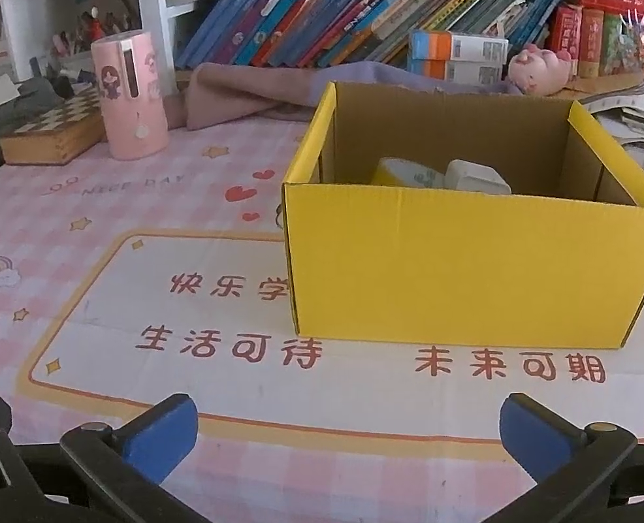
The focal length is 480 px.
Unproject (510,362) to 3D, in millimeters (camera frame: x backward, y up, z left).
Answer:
(-308, -67, -127)

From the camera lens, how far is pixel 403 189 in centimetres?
25.9

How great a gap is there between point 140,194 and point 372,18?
46.6cm

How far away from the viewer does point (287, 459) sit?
260 mm

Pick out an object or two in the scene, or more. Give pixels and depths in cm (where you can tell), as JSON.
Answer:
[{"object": "white block", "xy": [477, 176], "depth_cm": 36.0}, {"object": "yellow cardboard box", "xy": [467, 266], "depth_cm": 28.2}, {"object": "pale yellow-white pack", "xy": [405, 173]}]

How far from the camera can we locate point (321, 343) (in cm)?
33.2

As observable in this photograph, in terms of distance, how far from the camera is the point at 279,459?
261 millimetres

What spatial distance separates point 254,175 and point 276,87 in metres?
0.189

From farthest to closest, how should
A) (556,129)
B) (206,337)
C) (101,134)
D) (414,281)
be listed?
(101,134) > (556,129) > (206,337) > (414,281)

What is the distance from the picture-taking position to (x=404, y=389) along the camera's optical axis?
0.297 m

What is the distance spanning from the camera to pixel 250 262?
41.1cm

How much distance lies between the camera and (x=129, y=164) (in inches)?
23.36

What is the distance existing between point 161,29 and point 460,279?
0.667 meters

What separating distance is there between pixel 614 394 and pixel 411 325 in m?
0.150

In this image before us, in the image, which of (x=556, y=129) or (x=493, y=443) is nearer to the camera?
(x=493, y=443)

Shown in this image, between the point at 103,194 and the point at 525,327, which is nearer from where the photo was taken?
the point at 525,327

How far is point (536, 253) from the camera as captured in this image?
0.881ft

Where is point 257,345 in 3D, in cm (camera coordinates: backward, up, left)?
(-33.3, -5.8, 4.5)
